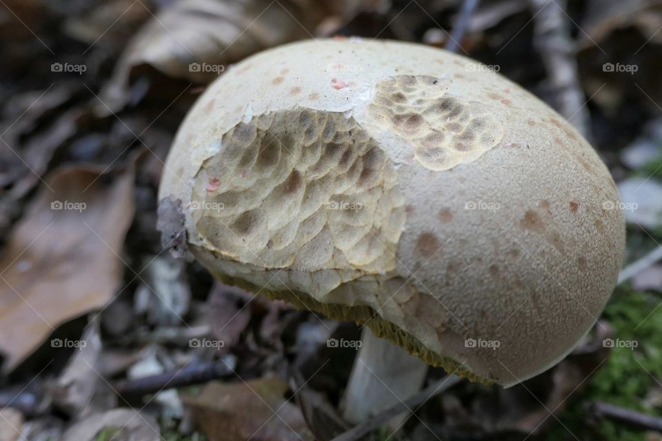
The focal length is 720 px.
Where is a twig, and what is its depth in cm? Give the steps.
Location: (174, 378)
Edges: (116, 391), (229, 367)
Size in the image = √((229 − 116)² + (391 − 367)²) = 116 px
True size ≈ 2.6 cm
Distance from the camera = focal length × true size ÷ size in the image = 720 × 2.6 ÷ 116 = 16.1 cm
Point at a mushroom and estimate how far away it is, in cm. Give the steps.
Location: (400, 207)
Edges: (180, 128), (611, 286)
Size in the image = √((611 − 180)² + (286 − 128)²) = 459 px
True size ≈ 7.9 cm
Distance from the camera = focal length × true size ÷ size in the image = 720 × 7.9 ÷ 459 = 12.4 cm
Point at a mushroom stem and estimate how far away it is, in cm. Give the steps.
Location: (380, 380)
Edges: (354, 423), (400, 347)
Size in the image = √((400 − 354)² + (423 − 347)²) = 89 px
True size ≈ 1.9 cm
Distance from the camera = focal length × true size ÷ size in the image = 720 × 1.9 ÷ 89 = 15.4 cm
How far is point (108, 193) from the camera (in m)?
0.190
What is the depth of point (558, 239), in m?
0.118
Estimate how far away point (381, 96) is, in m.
0.127
